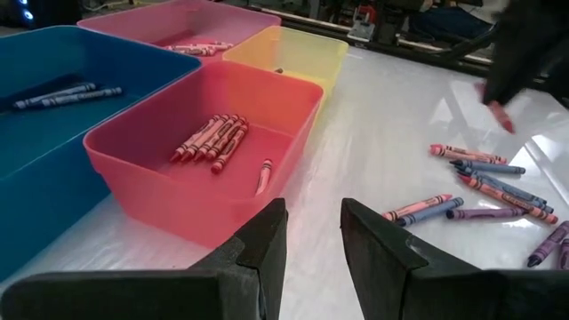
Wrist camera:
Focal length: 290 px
Prompt: Would pulling the purple crayon @ (x=540, y=253) toward the pink crayon @ (x=396, y=213) mean dragging it to the right in the image?
Response: no

Prompt: Suppose the image is cut down the middle and the two halves trade places. Would the part of the pink tray @ (x=198, y=204) then sit in the left-hand half?
Response: no

Prompt: To put a marker next to the pink crayon @ (x=396, y=213) on the side nearest the purple crayon @ (x=540, y=253), should it go on the left or right of the pink crayon @ (x=396, y=213) in the photo?
Response: right

